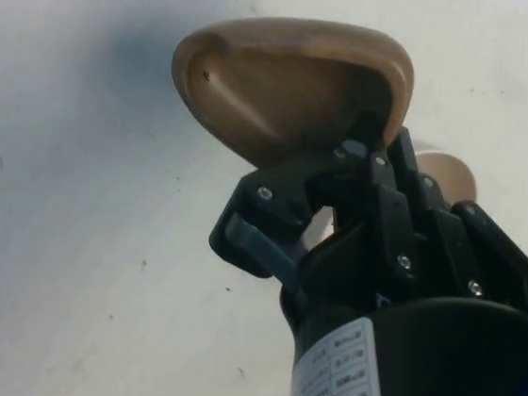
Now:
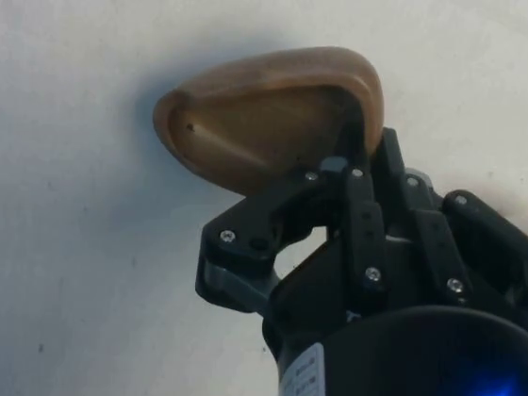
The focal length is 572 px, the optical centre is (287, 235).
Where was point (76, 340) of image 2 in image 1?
out of view
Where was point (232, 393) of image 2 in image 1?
[96, 317]
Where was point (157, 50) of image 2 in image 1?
out of view
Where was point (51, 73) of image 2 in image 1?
out of view
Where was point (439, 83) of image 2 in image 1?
[319, 14]
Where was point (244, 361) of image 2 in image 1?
[110, 284]
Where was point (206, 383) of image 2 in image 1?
[68, 306]
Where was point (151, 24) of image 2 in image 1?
out of view
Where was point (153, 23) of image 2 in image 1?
out of view
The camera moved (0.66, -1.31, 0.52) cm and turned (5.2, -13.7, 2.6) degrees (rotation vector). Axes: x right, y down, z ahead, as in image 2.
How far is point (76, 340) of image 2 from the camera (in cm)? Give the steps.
In image 1: out of view, so can't triangulate
Depth ≈ 32.0 cm
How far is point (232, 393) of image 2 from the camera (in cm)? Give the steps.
In image 1: (96, 317)
Lens distortion: small
Corrected for the turn = (96, 317) rotated by (-5.2, 13.7, -2.6) degrees = (242, 371)
Parallax in y = 371 - 393 = -22 px
Pixels from centre = 371 - 235 = 136 px
Depth = (focal length × move down - pixels from centre × move ahead) / parallax = (572 × (-1.31) - 136 × 0.52) / (-22) = (-749.32 - 70.72) / (-22) = -820.04 / (-22) = 37.3 cm
